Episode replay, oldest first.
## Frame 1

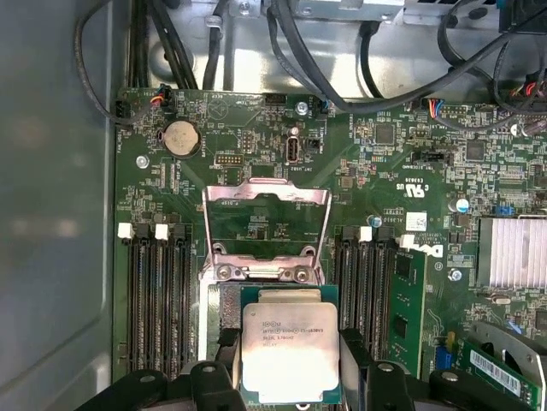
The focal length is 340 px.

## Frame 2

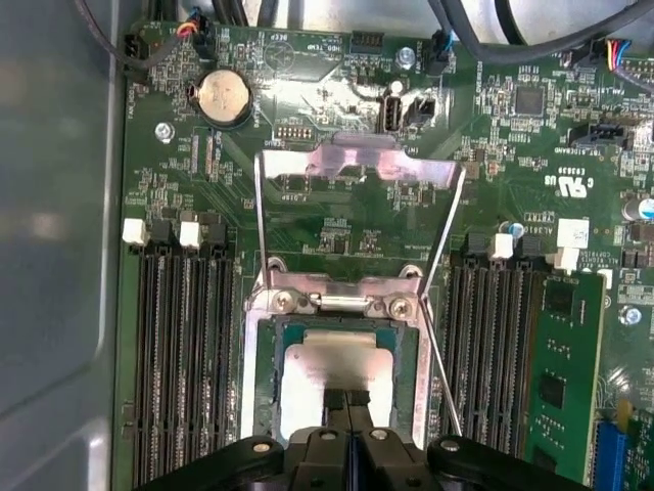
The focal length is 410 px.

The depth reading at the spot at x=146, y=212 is 16.3 cm.
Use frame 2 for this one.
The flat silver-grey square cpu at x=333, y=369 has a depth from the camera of 15.7 cm.
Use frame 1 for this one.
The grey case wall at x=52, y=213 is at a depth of 14.7 cm.
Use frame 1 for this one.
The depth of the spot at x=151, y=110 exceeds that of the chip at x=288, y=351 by 5.5 cm.
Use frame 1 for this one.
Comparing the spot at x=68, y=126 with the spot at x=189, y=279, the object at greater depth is the spot at x=189, y=279.
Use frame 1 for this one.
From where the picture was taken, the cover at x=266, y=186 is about 15.7 cm away.
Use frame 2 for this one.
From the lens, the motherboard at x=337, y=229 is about 16.4 cm away.
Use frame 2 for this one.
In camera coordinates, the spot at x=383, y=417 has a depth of 15.8 cm.
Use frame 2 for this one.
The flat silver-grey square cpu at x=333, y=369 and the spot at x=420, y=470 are 6.8 cm apart.
